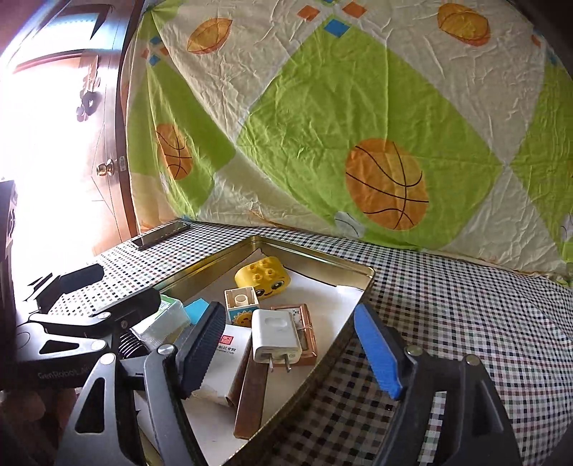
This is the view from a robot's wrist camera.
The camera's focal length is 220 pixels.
Operator: Can you tell how far point x=115, y=218 is from the camera (centimeters)?
Robot: I'd say 68.0 centimeters.
Operator: How far is point x=198, y=355 from where the picture was taken (centimeters)?
Robot: Maybe 7.8 centimeters.
Operator: What's the spatial distance between point x=455, y=244 and point x=165, y=84 (centimeters)?
Robot: Best guess: 79.3 centimeters.
Operator: Taking 51 centimeters as the threshold, is point x=355, y=296 beyond it from the camera? True or false?
Robot: false
Operator: What's the z-distance of point x=189, y=369 from the camera (centimeters)?
Robot: Around 6.8 centimeters.
Operator: How far apart, point to point, are point x=419, y=290 and point x=189, y=369 (centimeters)?
Robot: Around 32.0 centimeters, point to point.
